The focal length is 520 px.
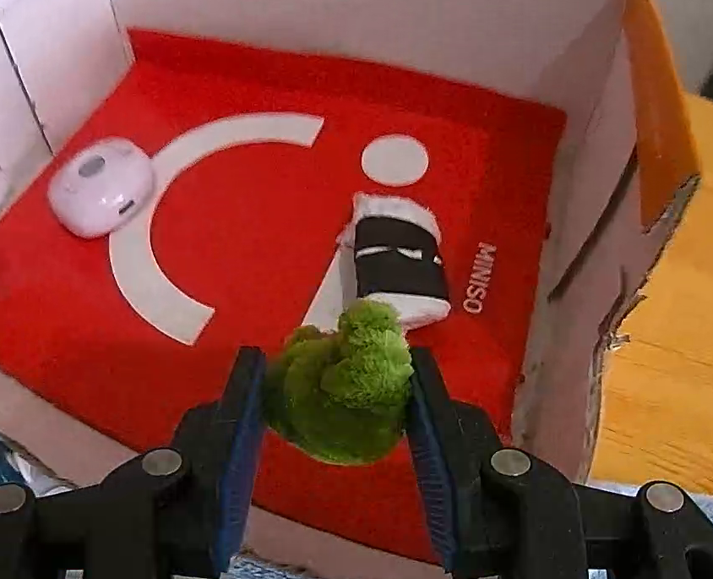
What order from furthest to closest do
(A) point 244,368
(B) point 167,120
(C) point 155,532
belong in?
(B) point 167,120, (A) point 244,368, (C) point 155,532

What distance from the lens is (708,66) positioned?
1034 mm

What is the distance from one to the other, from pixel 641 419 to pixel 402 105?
18.5 centimetres

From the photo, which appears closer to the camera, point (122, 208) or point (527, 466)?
point (527, 466)

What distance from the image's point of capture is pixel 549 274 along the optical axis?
0.198 meters

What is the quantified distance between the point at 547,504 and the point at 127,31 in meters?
0.314

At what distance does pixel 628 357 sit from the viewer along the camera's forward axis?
198mm

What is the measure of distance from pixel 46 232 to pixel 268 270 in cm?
11.4

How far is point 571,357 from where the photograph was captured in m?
0.143

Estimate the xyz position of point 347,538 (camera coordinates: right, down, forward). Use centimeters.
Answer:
(-0.2, 8.0, 15.4)

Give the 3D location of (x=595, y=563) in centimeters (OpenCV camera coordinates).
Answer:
(3.7, 4.4, 6.7)

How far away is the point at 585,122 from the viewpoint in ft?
0.720

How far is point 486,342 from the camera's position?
0.194 metres

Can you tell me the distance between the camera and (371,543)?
153 mm

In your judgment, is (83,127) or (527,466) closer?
(527,466)

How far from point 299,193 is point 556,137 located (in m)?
0.127

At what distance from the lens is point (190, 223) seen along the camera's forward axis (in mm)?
222

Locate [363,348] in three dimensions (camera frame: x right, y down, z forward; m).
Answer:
(0.001, 0.012, 0.103)

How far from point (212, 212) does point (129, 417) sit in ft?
0.323

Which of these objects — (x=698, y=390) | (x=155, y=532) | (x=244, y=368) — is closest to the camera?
(x=155, y=532)

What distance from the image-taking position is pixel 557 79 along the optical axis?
8.21 inches

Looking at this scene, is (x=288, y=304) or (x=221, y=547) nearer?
(x=221, y=547)

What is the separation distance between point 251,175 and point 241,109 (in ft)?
0.158
